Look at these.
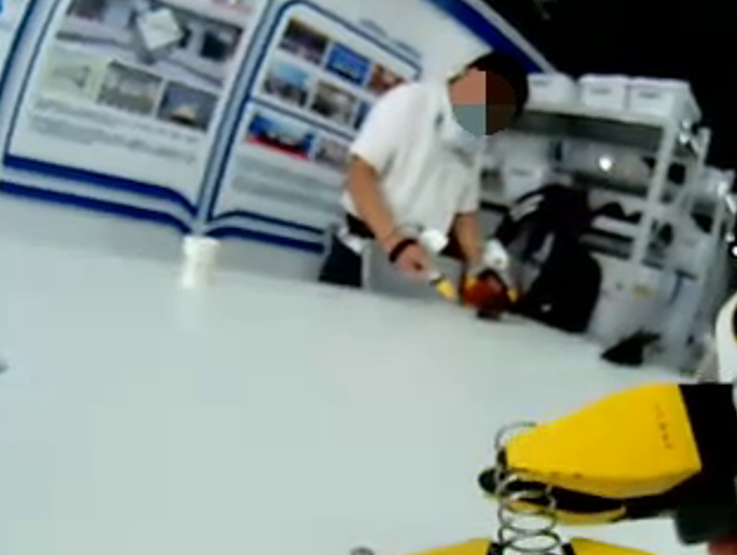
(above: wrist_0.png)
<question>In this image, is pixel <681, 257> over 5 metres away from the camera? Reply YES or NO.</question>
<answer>NO</answer>
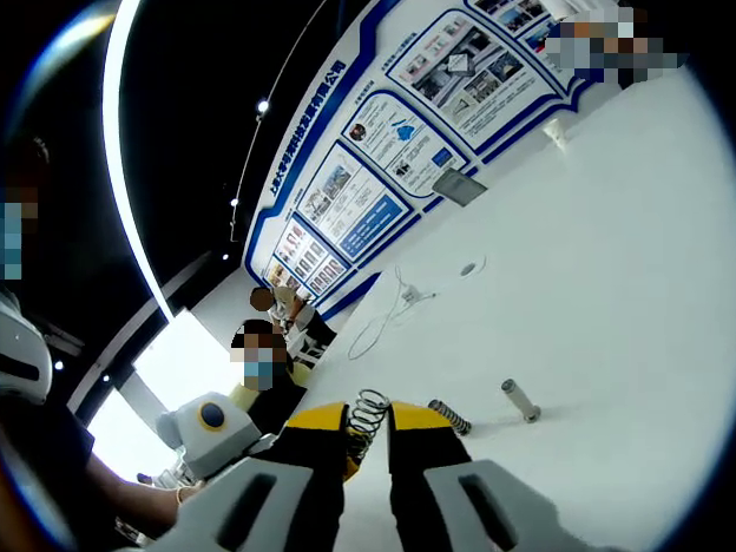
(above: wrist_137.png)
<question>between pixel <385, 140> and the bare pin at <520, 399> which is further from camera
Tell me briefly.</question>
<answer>That would be pixel <385, 140>.</answer>
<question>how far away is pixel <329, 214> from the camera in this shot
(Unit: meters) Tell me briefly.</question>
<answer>Maybe 2.92 metres.</answer>
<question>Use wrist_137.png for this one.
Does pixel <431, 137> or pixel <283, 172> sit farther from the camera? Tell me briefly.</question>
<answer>pixel <283, 172></answer>
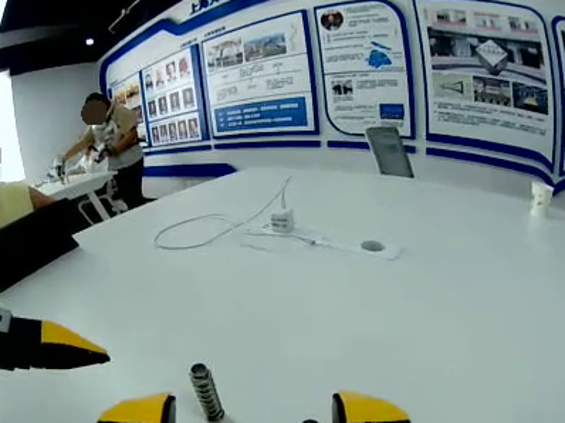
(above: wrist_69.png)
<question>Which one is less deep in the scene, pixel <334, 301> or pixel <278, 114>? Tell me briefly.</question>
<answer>The closer one is pixel <334, 301>.</answer>
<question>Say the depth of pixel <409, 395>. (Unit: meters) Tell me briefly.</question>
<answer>Pixel <409, 395> sits about 0.20 metres away.</answer>
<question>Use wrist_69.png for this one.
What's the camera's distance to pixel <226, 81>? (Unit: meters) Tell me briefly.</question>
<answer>Depth: 2.65 metres.</answer>
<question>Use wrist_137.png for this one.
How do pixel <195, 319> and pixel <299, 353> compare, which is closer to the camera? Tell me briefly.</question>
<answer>Pixel <299, 353> is nearer the lens.</answer>
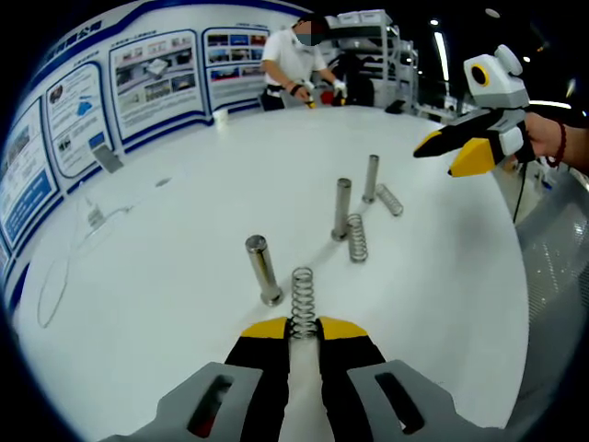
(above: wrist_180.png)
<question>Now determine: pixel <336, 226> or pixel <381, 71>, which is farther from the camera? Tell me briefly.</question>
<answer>Looks like pixel <381, 71>.</answer>
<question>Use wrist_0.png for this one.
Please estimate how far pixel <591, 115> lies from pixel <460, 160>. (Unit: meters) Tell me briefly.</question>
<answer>That's roughly 1.09 metres.</answer>
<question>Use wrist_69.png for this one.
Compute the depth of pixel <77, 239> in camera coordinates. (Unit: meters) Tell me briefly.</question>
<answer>0.63 metres, roughly.</answer>
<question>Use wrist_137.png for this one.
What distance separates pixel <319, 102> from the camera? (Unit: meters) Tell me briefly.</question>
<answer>Estimated at 2.04 metres.</answer>
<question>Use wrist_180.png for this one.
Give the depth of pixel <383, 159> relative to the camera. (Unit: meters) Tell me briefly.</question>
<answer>Roughly 0.34 metres from the viewpoint.</answer>
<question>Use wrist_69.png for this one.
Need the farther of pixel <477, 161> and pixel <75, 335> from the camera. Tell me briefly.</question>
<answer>Pixel <477, 161>, by depth.</answer>
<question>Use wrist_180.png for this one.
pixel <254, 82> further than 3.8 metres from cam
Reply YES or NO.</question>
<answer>NO</answer>
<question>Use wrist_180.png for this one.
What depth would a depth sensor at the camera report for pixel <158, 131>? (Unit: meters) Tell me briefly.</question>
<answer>Maybe 1.41 metres.</answer>
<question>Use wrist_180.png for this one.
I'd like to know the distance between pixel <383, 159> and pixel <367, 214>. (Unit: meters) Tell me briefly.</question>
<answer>~0.20 metres</answer>
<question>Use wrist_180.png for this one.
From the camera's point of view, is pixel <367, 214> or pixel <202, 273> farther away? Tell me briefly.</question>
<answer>Pixel <367, 214> sits farther back.</answer>
